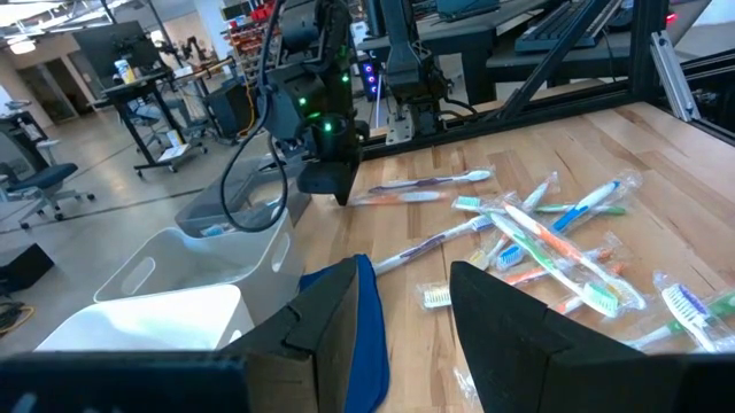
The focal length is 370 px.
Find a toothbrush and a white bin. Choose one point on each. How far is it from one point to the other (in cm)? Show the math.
Toothbrush: at (478, 224), depth ~ 44.5 cm
White bin: at (154, 274), depth ~ 46.3 cm
Difference in the image plane ~ 40.5 cm
Depth difference = 46.3 - 44.5 = 1.8 cm
Straight-line distance = sqrt(difference in the image plane**2 + depth difference**2) = sqrt(40.5**2 + 1.8**2) = 40.5 cm
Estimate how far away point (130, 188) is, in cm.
389.8
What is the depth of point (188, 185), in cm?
349.5
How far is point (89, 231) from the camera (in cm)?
323.8
